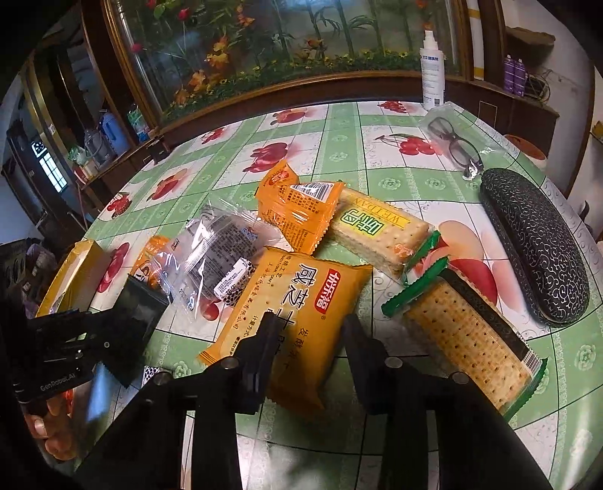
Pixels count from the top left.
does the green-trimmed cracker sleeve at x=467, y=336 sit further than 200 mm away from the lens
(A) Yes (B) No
(B)

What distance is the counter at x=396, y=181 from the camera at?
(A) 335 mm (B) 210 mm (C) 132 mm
(B)

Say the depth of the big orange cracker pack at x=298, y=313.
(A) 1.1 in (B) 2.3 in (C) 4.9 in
(C)

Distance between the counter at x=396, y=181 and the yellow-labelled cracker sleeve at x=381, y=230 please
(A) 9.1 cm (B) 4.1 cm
(A)

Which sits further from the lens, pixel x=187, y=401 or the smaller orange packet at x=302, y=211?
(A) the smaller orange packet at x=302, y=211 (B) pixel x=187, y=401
(A)

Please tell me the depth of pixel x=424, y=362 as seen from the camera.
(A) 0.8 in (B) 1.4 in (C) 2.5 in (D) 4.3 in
(D)

